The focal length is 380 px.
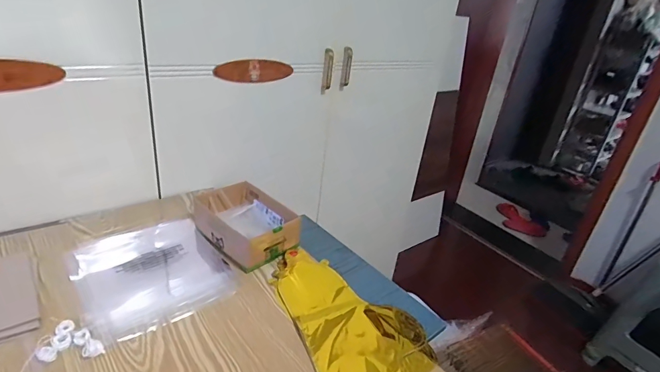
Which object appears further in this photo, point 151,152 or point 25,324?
point 151,152

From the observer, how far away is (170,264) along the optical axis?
0.661 m

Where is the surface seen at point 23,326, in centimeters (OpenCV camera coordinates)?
(-41.9, 19.2, 52.0)

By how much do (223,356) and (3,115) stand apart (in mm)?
543

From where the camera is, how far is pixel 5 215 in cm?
68.8

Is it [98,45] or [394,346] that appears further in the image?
[98,45]

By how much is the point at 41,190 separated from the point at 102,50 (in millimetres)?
289

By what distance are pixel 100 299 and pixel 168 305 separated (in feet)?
0.322

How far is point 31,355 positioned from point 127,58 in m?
0.537

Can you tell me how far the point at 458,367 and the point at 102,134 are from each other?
35.37 inches

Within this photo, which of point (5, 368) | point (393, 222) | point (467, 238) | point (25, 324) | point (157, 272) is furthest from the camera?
point (467, 238)

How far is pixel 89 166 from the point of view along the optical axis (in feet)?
2.438

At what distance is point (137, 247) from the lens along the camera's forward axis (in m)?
0.686

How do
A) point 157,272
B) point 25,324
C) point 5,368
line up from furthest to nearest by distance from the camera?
1. point 157,272
2. point 25,324
3. point 5,368

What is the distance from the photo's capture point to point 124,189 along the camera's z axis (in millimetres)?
799

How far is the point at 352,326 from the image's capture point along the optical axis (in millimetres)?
579

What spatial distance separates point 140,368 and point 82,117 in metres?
0.475

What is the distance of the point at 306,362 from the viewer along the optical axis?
52.1cm

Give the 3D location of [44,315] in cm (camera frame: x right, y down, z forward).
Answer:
(-40.4, 18.3, 53.8)

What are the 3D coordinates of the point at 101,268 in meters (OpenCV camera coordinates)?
(-0.382, 0.138, 0.635)

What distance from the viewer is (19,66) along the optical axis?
0.619m

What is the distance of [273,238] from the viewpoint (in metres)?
0.680
